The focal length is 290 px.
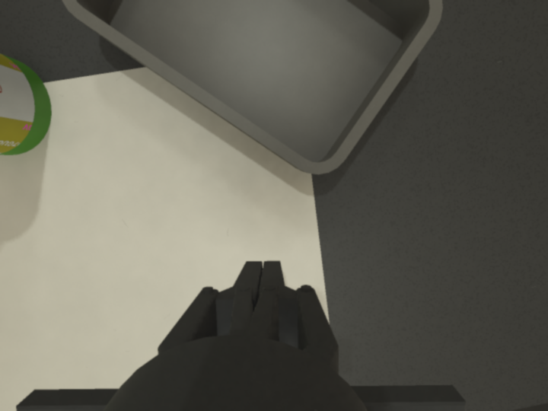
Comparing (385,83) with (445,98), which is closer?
(385,83)

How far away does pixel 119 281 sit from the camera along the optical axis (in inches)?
9.00

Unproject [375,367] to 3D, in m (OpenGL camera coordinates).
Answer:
(0.082, -0.130, -0.235)

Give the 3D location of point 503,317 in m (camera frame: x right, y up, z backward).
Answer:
(0.179, -0.087, -0.227)

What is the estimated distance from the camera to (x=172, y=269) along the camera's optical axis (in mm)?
226

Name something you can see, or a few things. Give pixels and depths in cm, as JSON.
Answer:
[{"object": "tray", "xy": [275, 62], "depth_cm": 20.1}]

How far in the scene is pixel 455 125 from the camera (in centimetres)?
20.8

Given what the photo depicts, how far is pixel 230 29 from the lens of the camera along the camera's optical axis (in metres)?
0.199

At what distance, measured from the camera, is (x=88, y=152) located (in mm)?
215

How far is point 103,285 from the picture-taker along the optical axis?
0.752 ft

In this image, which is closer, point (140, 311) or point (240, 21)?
point (240, 21)

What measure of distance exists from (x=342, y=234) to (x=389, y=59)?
127mm

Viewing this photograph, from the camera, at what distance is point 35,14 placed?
0.203 meters

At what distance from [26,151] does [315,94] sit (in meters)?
0.216

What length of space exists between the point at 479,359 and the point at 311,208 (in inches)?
7.15

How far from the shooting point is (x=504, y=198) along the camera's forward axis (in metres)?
0.214

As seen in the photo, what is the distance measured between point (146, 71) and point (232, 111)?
0.085 meters

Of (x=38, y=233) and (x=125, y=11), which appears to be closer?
(x=125, y=11)
